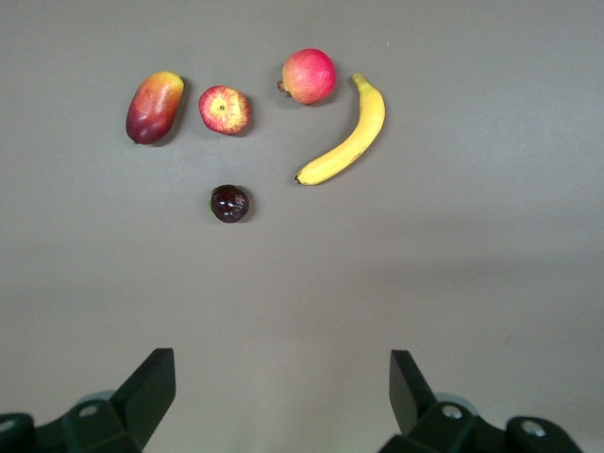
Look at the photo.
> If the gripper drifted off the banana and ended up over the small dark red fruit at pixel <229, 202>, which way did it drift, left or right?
left
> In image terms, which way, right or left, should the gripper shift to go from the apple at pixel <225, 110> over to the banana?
right
